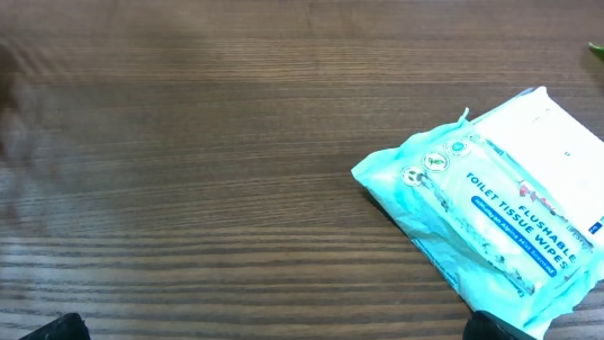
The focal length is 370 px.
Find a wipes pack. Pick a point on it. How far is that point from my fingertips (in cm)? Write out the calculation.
Where the fingertips would meet: pixel (275, 332), depth ≈ 9.5 cm
Wipes pack: pixel (521, 259), depth ≈ 17.4 cm
Ahead = object depth − fingertip depth = 17.4 − 9.5 = 7.9 cm
Right of the fingertips ≈ 11.8 cm
Down from the fingertips ≈ -0.7 cm
Straight-line distance = √(ahead² + right² + down²) = √(7.9² + 11.8² + (-0.7)²) = 14.2 cm
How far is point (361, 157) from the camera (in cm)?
24.5
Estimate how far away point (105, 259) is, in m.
0.200
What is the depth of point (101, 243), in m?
0.204
